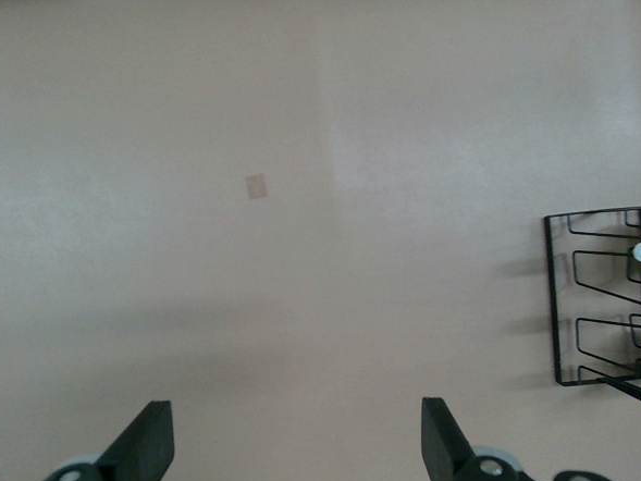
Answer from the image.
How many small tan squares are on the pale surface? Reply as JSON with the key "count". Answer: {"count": 1}
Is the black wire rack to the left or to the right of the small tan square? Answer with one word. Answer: Right
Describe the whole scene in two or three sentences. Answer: The camera looks at a plain, pale surface with soft shadows and a faint sheen. A black wire rack is partly in view at the right edge, and a small tan square sits near the upper middle. Two dark gripper fingers reach in from the bottom of the view.
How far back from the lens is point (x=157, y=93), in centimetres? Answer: 54.5 cm.
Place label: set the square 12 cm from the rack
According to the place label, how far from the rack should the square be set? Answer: The square should be set 12 cm from the rack.
